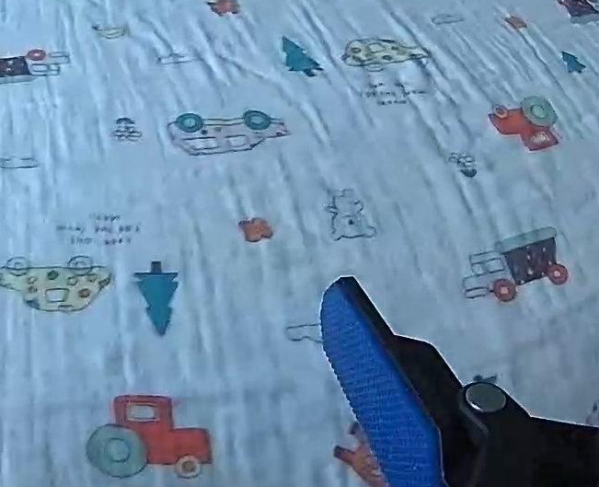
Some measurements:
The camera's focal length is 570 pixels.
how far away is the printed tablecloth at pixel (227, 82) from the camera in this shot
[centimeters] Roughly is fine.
Roughly 28 cm from the viewpoint.
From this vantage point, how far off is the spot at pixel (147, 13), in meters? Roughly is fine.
It's roughly 0.31 m from the lens.
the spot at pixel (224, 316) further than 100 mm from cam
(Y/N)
Y.
